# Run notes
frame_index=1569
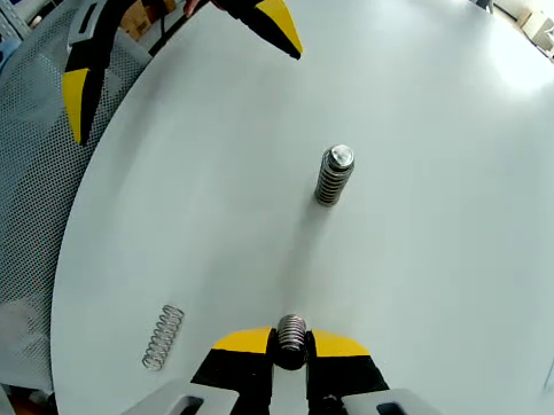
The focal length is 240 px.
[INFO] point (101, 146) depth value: 19.0 centimeters.
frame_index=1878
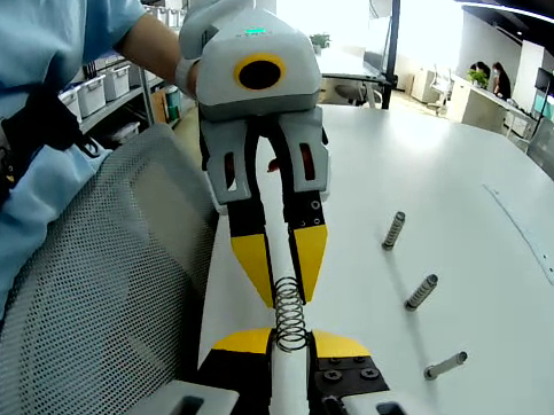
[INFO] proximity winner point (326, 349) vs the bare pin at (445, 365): Point (326, 349).
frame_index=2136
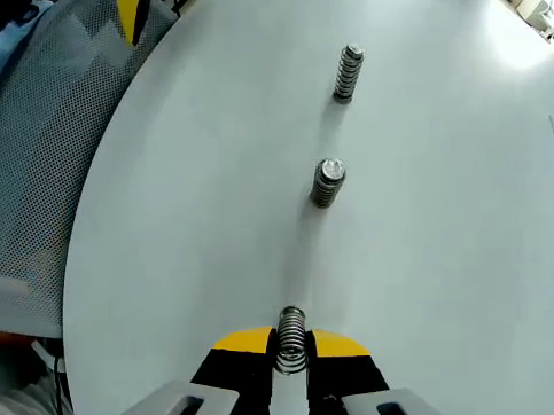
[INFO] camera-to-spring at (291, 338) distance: 10.2 centimeters.
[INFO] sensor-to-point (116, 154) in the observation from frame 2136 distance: 18.8 centimeters.
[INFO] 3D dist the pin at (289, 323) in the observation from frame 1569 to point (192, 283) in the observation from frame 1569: 7.4 centimeters.
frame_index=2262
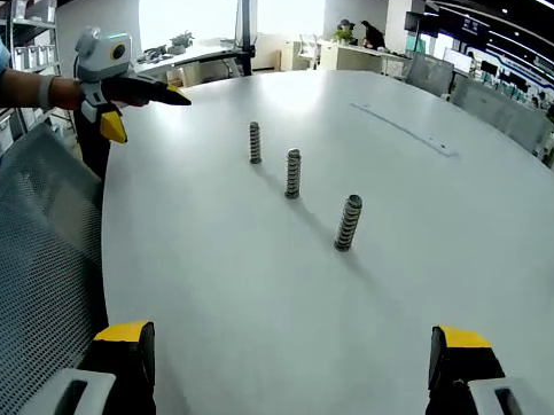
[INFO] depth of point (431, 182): 31.5 centimeters.
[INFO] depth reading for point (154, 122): 49.4 centimeters.
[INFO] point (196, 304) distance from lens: 18.3 centimeters.
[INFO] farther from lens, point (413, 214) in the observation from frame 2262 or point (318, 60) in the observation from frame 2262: Point (318, 60) in the observation from frame 2262.
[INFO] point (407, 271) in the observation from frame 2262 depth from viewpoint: 20.5 centimeters.
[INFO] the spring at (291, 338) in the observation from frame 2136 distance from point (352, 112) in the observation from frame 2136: 16.7 centimeters.
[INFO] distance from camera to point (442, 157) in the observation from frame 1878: 50.7 centimeters.
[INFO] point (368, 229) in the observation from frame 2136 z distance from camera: 16.0 centimeters.
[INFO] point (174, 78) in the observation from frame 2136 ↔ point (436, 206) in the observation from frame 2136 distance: 26.1 centimeters.
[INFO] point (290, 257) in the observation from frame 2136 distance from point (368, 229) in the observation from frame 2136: 5.7 centimeters.
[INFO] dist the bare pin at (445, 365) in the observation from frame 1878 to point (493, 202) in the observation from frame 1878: 42.2 centimeters.
